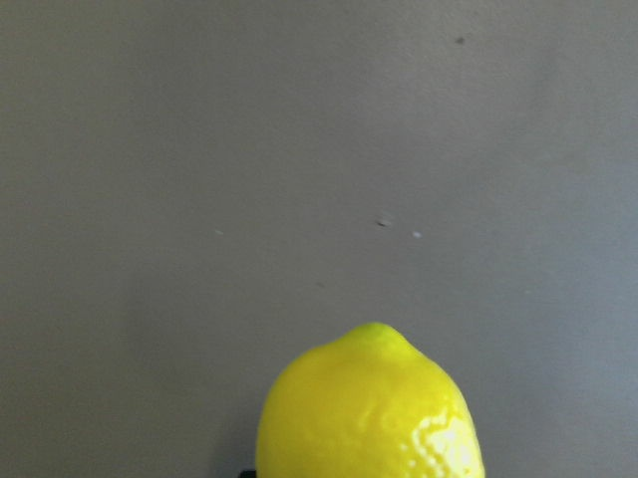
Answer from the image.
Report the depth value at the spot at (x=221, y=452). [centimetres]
19.4 cm.

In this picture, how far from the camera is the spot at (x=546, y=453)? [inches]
7.9 in.

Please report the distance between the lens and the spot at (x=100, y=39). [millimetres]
206 mm.

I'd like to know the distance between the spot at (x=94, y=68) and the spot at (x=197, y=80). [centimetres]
4.6 cm.

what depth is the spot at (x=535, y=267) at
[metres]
0.209 m.

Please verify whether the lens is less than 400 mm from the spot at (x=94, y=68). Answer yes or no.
Yes.

